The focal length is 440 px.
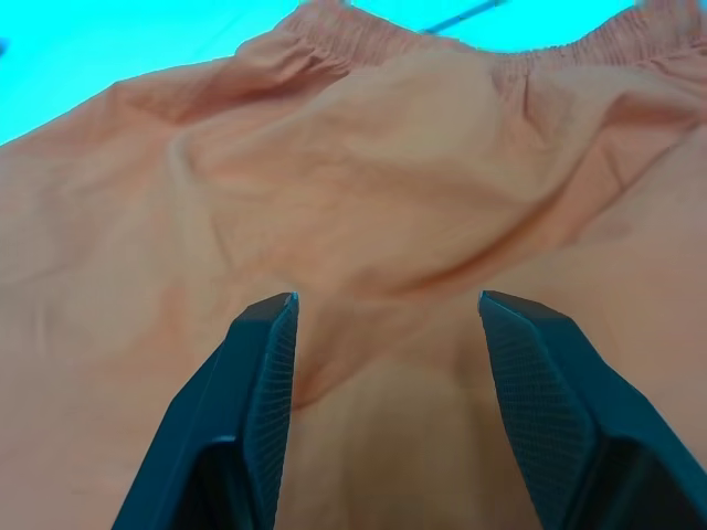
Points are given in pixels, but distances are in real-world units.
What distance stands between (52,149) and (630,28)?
291 mm

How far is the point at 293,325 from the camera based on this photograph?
0.101m

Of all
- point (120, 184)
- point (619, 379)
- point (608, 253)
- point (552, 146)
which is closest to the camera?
point (619, 379)

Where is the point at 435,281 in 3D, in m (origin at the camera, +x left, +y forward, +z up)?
(-0.027, 0.145, -0.005)

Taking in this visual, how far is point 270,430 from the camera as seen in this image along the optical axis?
0.073 m

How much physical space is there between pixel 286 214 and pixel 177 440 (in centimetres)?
12.2

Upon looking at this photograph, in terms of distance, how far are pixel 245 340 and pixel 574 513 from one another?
0.058 meters

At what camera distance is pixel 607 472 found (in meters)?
0.061

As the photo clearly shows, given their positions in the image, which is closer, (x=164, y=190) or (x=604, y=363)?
(x=604, y=363)

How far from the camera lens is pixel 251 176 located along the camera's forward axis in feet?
0.622

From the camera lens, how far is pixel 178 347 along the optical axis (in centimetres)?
15.2

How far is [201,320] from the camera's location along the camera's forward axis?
15.3 cm

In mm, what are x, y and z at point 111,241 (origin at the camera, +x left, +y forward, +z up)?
(107, 191, 11)

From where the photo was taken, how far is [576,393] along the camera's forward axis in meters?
0.064

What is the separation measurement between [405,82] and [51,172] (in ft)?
0.621

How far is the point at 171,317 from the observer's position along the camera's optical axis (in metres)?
0.158

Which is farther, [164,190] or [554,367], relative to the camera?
[164,190]

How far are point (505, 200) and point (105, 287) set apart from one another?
157mm

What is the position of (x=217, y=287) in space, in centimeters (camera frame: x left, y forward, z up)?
(5.0, 15.8, -0.7)

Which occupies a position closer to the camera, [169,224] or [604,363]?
[604,363]

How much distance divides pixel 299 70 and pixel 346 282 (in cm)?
13.4

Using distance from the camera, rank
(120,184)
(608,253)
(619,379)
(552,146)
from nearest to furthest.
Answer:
(619,379) → (608,253) → (552,146) → (120,184)

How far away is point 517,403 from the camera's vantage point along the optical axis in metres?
0.082
